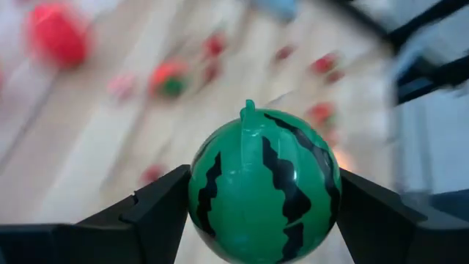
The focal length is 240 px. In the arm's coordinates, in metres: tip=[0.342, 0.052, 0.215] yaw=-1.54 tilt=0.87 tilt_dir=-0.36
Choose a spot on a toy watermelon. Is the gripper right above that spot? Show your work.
Toy watermelon: pixel (261, 185)
Where the gripper would land: (258, 175)
Offset right in the image ≈ -0.015 m
Offset up in the image ≈ -0.012 m
Image right, in the arm's axes = (cos(yaw), sin(yaw)) = (cos(-1.54), sin(-1.54)) = (0.031, -1.000)
Image up, in the arm's axes = (-sin(yaw), cos(yaw)) = (1.000, 0.031)
Move = offset right * image right + offset up * image up = -0.015 * (0.031, -1.000) + (-0.012) * (1.000, 0.031) = (-0.012, 0.015) m
New position = tip + move = (0.342, 0.052) + (-0.012, 0.015) = (0.330, 0.067) m
Length of the move = sqrt((-0.012)^2 + 0.015^2) = 0.019 m
Lined up (within 0.02 m)? 0.019 < 0.02, so yes
